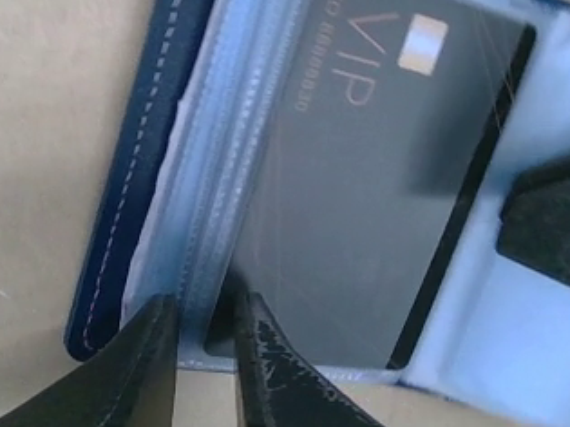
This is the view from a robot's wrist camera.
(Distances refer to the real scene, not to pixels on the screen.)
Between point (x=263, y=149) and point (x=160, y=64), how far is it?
approximately 2.7cm

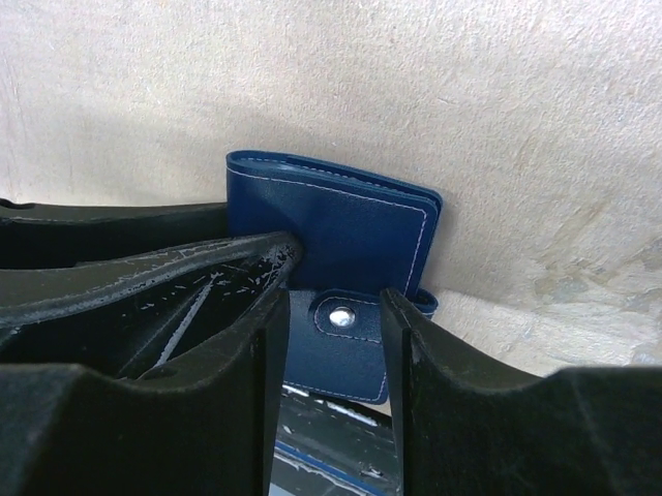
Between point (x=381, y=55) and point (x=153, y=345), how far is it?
approximately 11.1cm

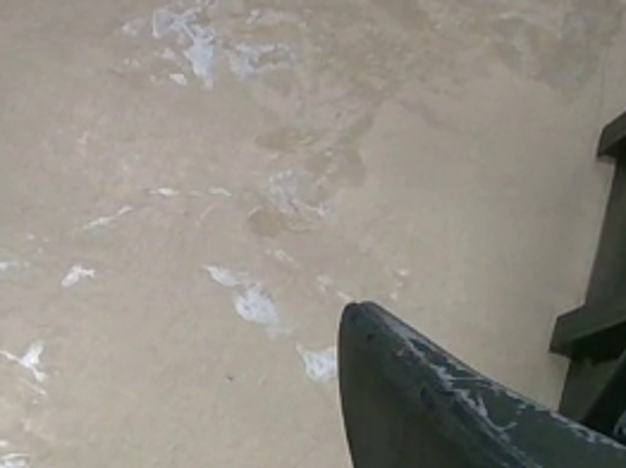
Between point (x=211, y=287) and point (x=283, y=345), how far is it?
approximately 3.7cm

